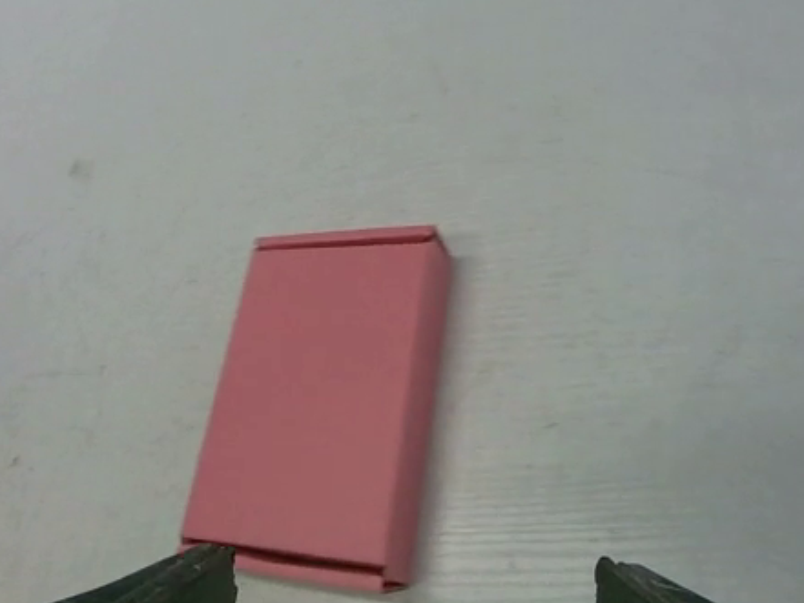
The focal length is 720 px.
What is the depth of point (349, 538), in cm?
22.7
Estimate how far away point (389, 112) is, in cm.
33.3
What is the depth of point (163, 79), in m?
0.405
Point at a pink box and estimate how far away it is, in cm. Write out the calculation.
Location: (310, 472)
Edge pixels: (293, 578), (339, 231)
Apparent size = √((339 - 293)² + (578 - 231)²) = 350 px
Real size ≈ 12.6 cm
Depth = focal length × real size / apparent size = 720 × 12.6 / 350 = 25.9 cm
